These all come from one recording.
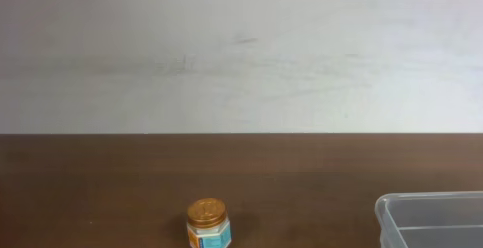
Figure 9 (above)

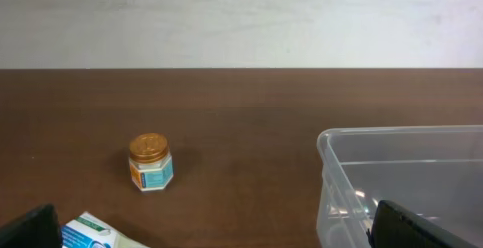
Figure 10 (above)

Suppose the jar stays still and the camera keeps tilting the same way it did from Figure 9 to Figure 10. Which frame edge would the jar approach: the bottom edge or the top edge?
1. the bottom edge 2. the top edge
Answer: 2. the top edge
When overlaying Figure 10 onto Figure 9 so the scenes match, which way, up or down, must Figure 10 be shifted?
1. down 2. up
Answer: 1. down
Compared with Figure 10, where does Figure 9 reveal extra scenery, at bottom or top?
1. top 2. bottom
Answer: 1. top
